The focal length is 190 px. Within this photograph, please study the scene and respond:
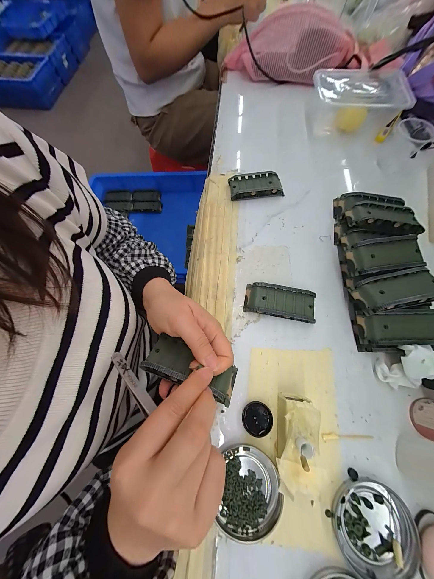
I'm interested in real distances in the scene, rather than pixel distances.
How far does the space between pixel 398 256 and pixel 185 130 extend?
0.764 m

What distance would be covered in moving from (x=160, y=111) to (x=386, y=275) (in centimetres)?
82.1

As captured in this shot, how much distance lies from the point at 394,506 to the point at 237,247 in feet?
1.168

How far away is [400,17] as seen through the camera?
40.3 cm

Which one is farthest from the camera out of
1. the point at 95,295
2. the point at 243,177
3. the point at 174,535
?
the point at 243,177

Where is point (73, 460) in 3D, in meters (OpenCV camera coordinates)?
(-0.122, 0.145, 0.158)

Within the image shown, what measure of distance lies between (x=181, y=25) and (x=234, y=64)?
0.533 feet

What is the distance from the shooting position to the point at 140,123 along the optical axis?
692 mm

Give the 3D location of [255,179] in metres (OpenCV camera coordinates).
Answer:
(0.071, -0.203, 0.344)

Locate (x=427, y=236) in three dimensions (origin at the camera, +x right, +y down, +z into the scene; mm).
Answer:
(334, -83, 295)

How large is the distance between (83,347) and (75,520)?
0.420ft

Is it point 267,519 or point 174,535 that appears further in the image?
point 267,519

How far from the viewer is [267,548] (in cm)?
19.1

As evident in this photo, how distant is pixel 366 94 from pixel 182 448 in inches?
23.59

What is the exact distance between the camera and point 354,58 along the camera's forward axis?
16.02 inches

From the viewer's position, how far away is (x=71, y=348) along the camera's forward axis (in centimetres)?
16.6

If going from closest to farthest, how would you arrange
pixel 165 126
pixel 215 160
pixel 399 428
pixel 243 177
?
pixel 399 428
pixel 243 177
pixel 215 160
pixel 165 126

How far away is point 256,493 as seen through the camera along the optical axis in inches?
8.07

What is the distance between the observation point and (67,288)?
0.152 m

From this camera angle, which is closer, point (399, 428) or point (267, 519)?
point (267, 519)

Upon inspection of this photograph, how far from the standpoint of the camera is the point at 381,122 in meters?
0.363

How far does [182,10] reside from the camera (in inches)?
17.94
